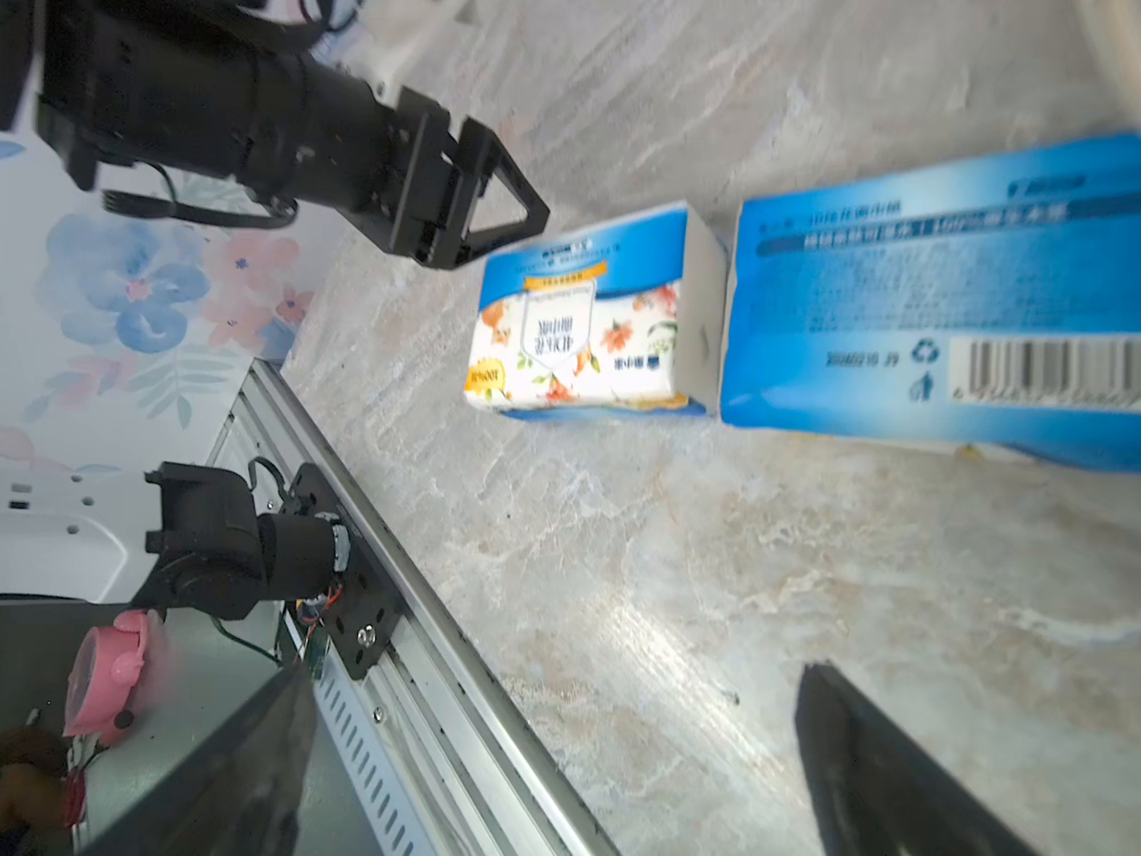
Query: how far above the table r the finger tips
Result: 7.6 inches.
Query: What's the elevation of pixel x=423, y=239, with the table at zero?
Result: 5.2 inches.
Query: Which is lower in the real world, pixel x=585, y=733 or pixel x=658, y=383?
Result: Pixel x=585, y=733.
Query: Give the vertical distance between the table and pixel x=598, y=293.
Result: 2.7 inches.
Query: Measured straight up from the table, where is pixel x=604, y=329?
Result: 2.7 inches.
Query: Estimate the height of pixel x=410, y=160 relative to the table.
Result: 6.1 inches.
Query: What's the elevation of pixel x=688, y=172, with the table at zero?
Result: 0.0 inches.
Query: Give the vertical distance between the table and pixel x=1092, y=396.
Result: 2.5 inches.
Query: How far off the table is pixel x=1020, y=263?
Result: 2.7 inches.
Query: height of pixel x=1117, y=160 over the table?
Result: 2.6 inches.
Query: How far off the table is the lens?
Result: 11.0 inches.
